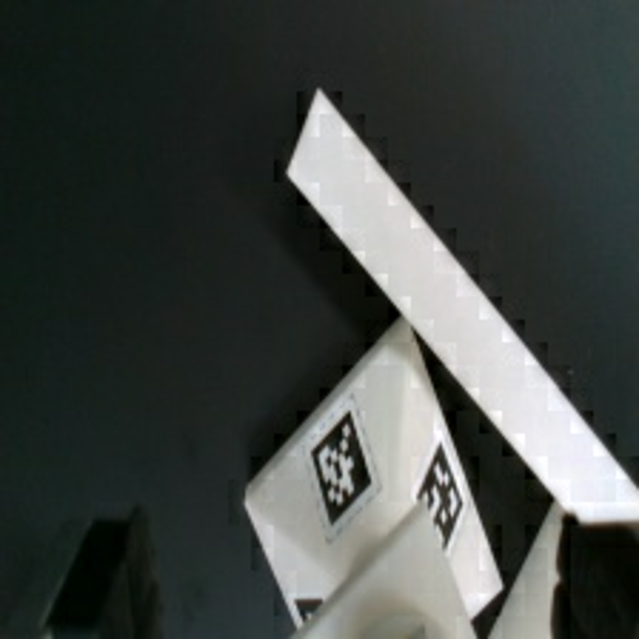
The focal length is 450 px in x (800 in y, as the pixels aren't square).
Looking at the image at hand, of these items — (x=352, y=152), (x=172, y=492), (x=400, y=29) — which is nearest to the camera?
(x=352, y=152)

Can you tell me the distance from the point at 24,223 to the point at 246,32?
0.105 meters

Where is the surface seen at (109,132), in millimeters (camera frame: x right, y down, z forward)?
(-88, -42, 187)

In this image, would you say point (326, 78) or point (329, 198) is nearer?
point (329, 198)

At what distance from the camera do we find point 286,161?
19.0 cm

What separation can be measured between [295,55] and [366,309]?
0.221 feet

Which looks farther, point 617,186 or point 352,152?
point 617,186

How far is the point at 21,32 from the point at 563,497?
0.242 metres

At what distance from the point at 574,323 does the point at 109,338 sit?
20.6cm

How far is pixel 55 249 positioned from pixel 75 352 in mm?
26

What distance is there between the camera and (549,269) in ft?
0.654

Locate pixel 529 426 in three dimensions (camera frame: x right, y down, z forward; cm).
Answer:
(8.0, 2.5, 17.6)

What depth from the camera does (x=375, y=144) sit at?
190 millimetres

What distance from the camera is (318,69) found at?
0.609 feet

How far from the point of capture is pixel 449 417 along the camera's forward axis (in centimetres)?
20.6

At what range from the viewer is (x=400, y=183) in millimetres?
193

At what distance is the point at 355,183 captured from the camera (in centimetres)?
16.0

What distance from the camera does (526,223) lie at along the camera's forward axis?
197 mm

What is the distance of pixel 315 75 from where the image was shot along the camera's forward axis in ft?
0.610

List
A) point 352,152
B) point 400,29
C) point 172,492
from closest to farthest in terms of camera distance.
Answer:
1. point 352,152
2. point 400,29
3. point 172,492

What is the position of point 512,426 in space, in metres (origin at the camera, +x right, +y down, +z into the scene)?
(0.073, 0.024, 0.175)

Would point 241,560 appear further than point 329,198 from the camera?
Yes

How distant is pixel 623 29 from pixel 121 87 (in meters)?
0.208
